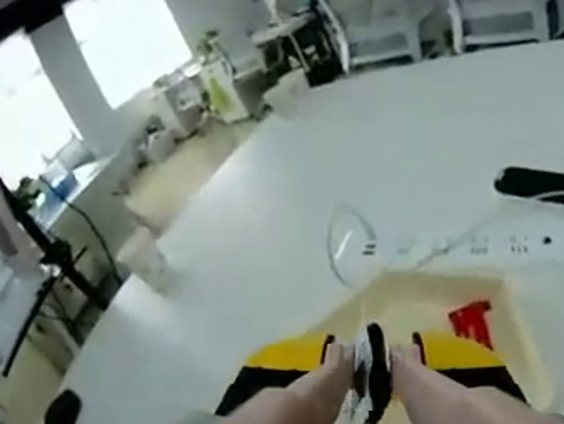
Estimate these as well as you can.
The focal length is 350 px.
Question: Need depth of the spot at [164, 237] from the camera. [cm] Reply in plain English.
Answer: From the lens, the spot at [164, 237] is about 71.8 cm away.

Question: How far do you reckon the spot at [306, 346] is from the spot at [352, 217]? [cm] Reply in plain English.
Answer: From the spot at [306, 346] to the spot at [352, 217] it is 37.0 cm.

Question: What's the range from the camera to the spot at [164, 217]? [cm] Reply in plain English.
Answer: The spot at [164, 217] lies at roughly 295.6 cm from the camera.

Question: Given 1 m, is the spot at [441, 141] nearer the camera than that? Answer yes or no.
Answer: Yes

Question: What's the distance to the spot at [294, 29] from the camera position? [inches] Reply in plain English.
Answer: The depth of the spot at [294, 29] is 133.7 in.

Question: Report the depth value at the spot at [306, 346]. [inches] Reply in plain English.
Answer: The spot at [306, 346] is at a depth of 3.9 in.

